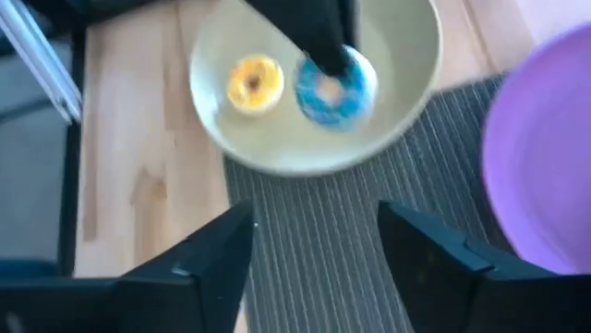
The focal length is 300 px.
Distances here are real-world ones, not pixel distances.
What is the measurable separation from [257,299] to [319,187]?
9.4cm

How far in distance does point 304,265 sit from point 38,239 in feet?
0.844

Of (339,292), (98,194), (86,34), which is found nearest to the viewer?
(339,292)

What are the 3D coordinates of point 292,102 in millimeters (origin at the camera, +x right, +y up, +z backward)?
(-1, 52, -245)

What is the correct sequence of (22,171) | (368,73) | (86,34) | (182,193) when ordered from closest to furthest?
(368,73)
(182,193)
(22,171)
(86,34)

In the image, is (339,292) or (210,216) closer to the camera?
(339,292)

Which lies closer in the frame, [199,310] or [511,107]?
[199,310]

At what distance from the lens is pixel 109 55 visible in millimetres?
318

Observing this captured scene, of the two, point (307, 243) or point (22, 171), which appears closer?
point (307, 243)

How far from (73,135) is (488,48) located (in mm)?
384

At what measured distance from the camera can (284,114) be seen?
0.797 ft

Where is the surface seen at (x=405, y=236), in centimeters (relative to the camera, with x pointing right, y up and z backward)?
(3.2, -2.0, -8.7)

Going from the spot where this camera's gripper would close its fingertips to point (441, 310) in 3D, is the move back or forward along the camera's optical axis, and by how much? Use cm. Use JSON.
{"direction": "back", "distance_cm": 3.8}

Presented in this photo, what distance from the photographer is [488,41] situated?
0.225 metres

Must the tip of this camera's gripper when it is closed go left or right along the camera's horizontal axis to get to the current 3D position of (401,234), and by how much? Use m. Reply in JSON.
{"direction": "right", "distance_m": 0.021}

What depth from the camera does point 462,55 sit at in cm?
22.7

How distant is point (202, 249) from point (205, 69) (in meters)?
0.223

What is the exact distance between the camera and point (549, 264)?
173 millimetres

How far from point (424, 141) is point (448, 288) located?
0.552 feet

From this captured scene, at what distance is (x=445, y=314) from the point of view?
7.0 centimetres

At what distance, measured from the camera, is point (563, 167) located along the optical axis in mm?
189

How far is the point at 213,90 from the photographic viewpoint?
0.256m

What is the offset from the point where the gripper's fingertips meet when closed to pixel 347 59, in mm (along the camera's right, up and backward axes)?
(19, 77, -56)

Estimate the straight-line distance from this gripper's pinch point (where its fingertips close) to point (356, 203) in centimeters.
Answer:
11.7

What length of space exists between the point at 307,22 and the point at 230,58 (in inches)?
5.10

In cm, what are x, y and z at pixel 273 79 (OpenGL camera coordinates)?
(-1.6, 6.9, -23.9)

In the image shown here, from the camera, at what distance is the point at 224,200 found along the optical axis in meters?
0.246
